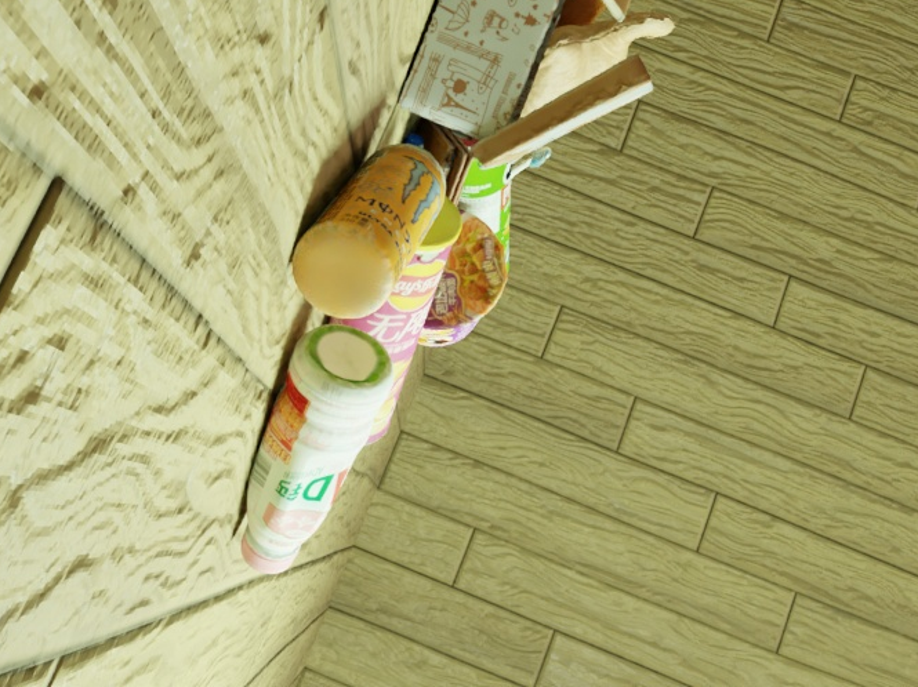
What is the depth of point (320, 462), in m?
0.822
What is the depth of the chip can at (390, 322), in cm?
92.4
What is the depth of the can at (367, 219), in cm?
74.9
